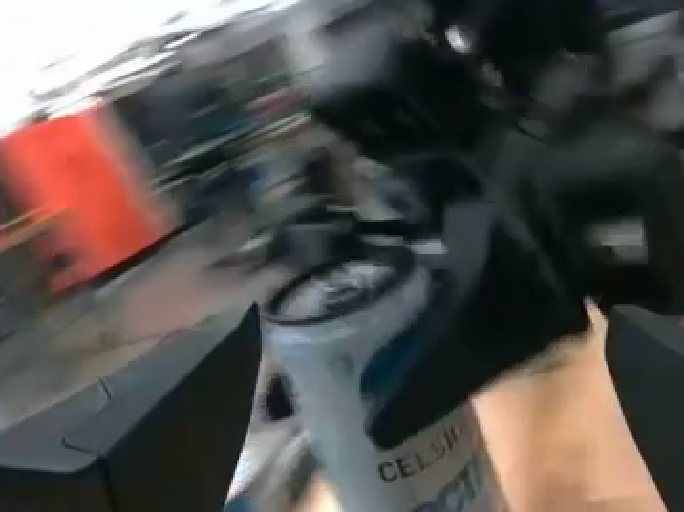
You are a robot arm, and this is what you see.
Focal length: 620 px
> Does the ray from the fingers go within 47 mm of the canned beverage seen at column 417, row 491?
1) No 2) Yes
1
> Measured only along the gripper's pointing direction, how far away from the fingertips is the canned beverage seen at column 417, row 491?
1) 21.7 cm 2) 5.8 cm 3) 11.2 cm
2
